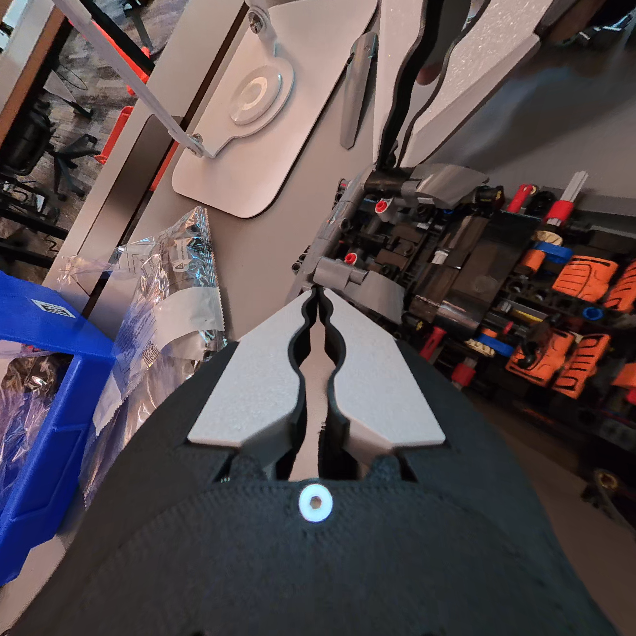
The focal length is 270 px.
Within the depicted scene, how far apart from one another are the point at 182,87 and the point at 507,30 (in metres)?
0.42

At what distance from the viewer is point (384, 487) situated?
0.168 ft

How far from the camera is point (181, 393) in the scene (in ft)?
0.25

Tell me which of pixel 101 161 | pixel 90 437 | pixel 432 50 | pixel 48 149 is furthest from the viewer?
pixel 48 149

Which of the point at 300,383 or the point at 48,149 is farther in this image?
the point at 48,149

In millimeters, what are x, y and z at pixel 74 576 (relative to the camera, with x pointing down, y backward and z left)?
(43, -44, 40)

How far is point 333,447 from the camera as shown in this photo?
156mm

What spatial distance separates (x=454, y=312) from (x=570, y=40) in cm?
17.6

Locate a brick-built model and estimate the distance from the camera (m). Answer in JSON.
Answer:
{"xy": [447, 261], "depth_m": 0.116}

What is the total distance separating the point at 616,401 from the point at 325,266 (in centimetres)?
11.9

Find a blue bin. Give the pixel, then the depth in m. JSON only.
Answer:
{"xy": [41, 344], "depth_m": 0.195}

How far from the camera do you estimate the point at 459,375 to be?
117 millimetres

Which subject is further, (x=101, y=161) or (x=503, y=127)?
(x=101, y=161)

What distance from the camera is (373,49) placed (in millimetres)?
200

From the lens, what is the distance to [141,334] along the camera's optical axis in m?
0.23

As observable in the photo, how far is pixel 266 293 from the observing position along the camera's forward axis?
210 millimetres

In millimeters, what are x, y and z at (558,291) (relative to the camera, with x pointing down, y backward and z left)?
(-10, -102, -92)

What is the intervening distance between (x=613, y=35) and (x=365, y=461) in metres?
0.24

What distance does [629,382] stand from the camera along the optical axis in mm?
83
